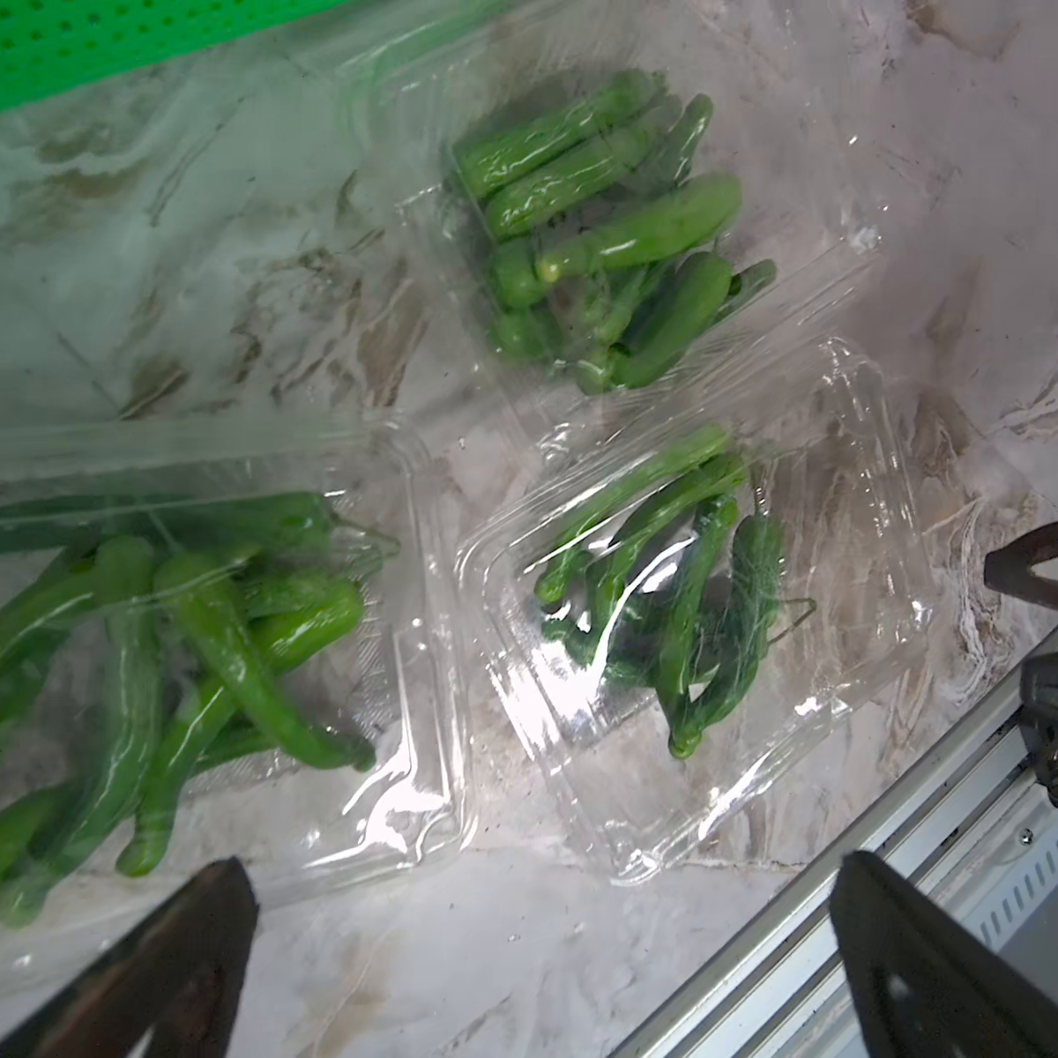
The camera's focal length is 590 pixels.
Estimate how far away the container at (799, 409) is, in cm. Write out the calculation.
Real span ~ 18.6 cm
Edge pixels: (613, 440), (818, 742)
Span in pixels = sqrt((818 - 613)**2 + (742 - 440)**2) = 365 px
Depth = focal length * real span / span in pixels = 590 * 18.6 / 365 = 30.1 cm
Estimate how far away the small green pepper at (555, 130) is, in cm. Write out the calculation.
Real span ~ 9.1 cm
Edge pixels: (460, 178), (663, 77)
Span in pixels = sqrt((663 - 460)**2 + (178 - 77)**2) = 227 px
Depth = focal length * real span / span in pixels = 590 * 9.1 / 227 = 23.7 cm
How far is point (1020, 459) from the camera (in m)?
0.353
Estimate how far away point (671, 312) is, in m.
0.224
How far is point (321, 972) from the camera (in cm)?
23.4
